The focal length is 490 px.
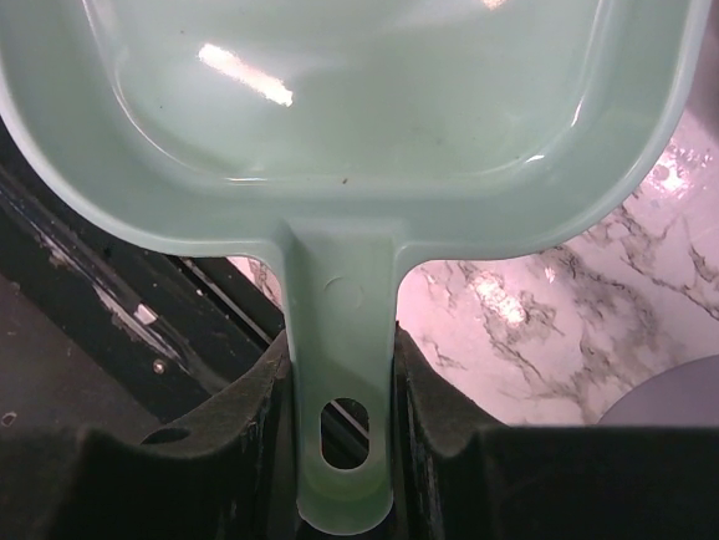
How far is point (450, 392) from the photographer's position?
0.315 feet

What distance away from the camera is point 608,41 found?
0.114 meters

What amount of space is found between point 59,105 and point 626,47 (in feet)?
0.422

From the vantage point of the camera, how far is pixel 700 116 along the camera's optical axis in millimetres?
236

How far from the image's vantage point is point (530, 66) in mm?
120

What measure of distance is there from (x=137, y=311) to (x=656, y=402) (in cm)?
35.3

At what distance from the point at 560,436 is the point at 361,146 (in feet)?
0.344

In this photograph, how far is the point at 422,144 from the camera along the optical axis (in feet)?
0.417

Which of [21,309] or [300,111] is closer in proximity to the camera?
[300,111]

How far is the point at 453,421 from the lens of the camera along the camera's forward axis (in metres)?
0.081

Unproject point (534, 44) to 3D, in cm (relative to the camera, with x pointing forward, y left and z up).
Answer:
(11.9, -4.3, 5.5)

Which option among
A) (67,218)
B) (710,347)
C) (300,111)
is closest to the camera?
(300,111)

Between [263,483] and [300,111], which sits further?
[300,111]

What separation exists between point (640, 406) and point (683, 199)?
11.8 centimetres

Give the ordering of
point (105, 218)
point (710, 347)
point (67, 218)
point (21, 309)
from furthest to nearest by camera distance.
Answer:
point (21, 309) → point (67, 218) → point (710, 347) → point (105, 218)

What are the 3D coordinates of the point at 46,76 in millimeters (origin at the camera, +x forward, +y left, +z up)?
(108, 68, 42)

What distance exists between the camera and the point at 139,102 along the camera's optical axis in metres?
0.125

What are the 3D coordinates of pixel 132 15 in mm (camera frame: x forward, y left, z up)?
(118, 55, 61)

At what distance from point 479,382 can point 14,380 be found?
0.403 metres

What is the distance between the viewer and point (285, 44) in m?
0.121

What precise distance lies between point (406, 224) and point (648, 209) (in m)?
0.201

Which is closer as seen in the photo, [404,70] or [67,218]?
[404,70]

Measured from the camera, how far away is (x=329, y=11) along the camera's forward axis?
0.386 ft
